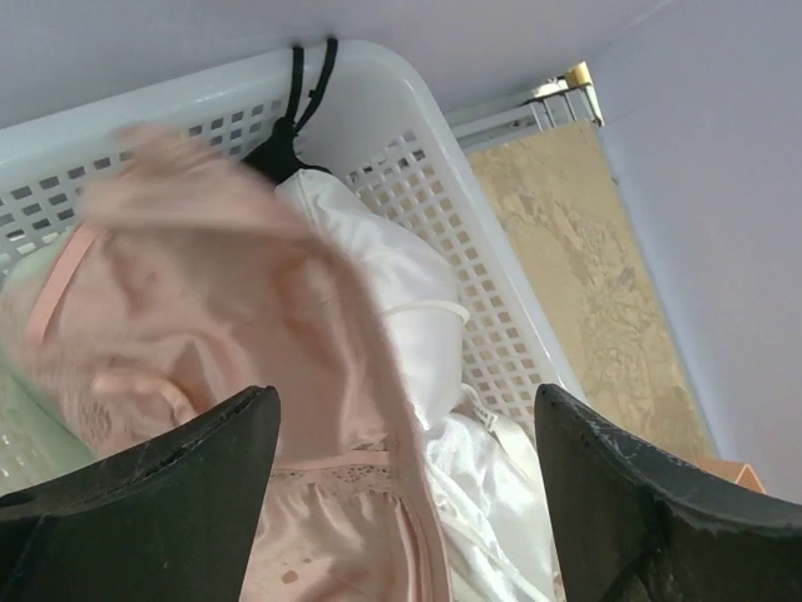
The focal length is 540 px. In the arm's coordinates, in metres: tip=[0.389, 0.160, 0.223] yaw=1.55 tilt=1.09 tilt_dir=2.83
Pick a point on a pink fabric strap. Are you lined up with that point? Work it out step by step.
Pink fabric strap: at (79, 241)
Where the gripper would land if lowered straight down: (293, 395)
Offset right in the picture ≈ -0.090 m
Offset up in the picture ≈ 0.063 m
Picture right, in the arm's axes = (cos(yaw), sin(yaw)) = (cos(1.55), sin(1.55)) = (0.021, 1.000)
Picture up, in the arm's axes = (-sin(yaw), cos(yaw)) = (-1.000, 0.021)
Move = offset right × picture right + offset up × picture up = -0.090 × (0.021, 1.000) + 0.063 × (-1.000, 0.021) = (-0.065, -0.089) m
Goal = tip + move = (0.389, 0.160) + (-0.065, -0.089) = (0.324, 0.071) m
Length of the move = √((-0.065)² + (-0.089)²) = 0.110 m
Lined up (within 0.02 m)? 0.110 ≥ 0.02, so no
